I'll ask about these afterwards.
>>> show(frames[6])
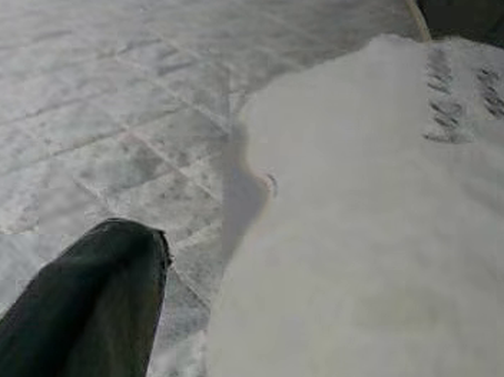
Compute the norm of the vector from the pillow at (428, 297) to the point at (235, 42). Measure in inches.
~26.5in

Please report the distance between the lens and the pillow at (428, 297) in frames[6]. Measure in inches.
~11.7in

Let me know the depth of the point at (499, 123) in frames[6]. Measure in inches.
~15.9in

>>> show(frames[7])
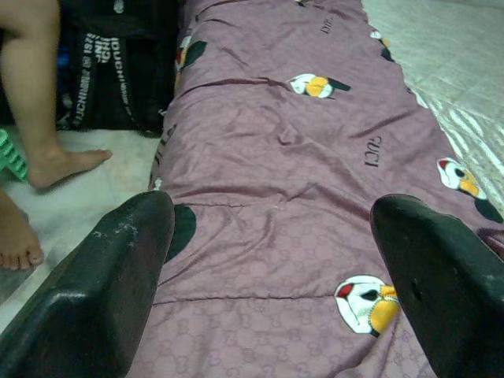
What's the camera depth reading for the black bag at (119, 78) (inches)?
~37.4in

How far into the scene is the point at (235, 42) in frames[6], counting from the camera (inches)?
~35.4in

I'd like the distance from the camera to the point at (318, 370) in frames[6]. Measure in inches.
~11.9in

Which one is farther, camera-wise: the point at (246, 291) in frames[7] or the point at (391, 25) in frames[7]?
the point at (391, 25) in frames[7]

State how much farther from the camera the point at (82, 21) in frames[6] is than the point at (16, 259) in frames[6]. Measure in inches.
~15.3in

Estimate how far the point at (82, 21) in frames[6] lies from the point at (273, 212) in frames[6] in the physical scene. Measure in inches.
~26.0in

